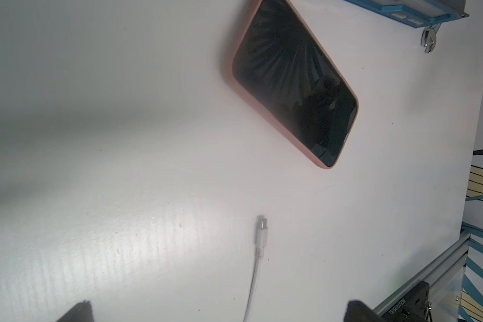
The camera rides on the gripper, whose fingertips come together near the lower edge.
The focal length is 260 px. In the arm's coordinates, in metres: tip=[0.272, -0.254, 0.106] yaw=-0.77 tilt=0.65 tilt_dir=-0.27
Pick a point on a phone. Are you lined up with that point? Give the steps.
Phone: at (281, 72)
Spot straight below the gripper: (142, 225)
Gap right in the picture ~ 0.107 m
Gap up in the picture ~ 0.095 m
Picture right, in the arm's axes = (cos(yaw), sin(yaw)) = (cos(-0.77), sin(-0.77)) = (0.718, -0.696)
Picture up, in the arm's axes = (-sin(yaw), cos(yaw)) = (0.696, 0.718)
Move = gap right * picture right + gap up * picture up = 0.107 * (0.718, -0.696) + 0.095 * (0.696, 0.718) = (0.143, -0.006) m
Target = tip + move = (0.272, -0.254) + (0.143, -0.006) = (0.415, -0.260) m
Length of the move = sqrt(0.143**2 + (-0.006)**2) = 0.143 m
Lined up (within 0.02 m)? 0.143 >= 0.02, so no
